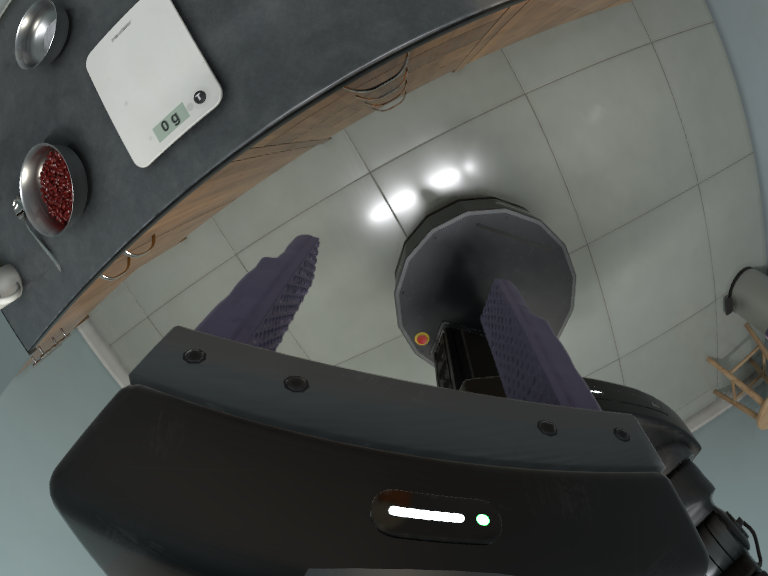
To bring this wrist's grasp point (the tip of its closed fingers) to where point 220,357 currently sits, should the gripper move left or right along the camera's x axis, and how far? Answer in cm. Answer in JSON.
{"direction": "left", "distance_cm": 4.1}

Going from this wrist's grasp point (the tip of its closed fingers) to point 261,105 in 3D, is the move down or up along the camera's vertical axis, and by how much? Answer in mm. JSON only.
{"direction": "up", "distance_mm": 224}

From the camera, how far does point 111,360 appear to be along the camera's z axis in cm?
161.7

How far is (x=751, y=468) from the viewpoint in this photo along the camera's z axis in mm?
1147

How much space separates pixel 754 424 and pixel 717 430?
23.7 centimetres

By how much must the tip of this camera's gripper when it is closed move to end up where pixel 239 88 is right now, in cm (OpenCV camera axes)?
(-19.2, -24.9, 23.3)

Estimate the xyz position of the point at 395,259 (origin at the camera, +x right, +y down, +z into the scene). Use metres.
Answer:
(0.041, -0.103, 1.385)

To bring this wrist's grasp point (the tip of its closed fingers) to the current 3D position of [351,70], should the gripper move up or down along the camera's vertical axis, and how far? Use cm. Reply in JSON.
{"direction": "up", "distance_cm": 25.5}

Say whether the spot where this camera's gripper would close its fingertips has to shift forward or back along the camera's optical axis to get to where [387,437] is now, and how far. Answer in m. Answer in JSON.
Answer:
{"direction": "back", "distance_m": 0.125}

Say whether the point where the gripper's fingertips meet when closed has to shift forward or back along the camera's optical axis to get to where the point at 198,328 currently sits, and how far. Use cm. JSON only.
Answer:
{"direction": "back", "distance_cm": 9.3}

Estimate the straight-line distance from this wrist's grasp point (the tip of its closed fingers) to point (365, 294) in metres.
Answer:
1.262

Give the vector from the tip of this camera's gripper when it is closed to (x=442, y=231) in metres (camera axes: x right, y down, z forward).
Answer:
(0.157, -0.157, 0.895)

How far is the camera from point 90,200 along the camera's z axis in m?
0.483

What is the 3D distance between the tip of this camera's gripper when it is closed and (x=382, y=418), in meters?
0.124

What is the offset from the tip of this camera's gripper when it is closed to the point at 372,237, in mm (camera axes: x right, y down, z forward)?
(-50, -175, 1171)

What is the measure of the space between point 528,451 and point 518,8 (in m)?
0.664

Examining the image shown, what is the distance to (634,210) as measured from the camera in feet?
4.097

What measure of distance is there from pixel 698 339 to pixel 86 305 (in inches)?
103.86

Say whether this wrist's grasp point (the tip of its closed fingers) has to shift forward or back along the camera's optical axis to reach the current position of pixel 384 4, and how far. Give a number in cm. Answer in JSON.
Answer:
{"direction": "forward", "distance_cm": 18.7}

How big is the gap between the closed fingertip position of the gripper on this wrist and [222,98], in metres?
0.402
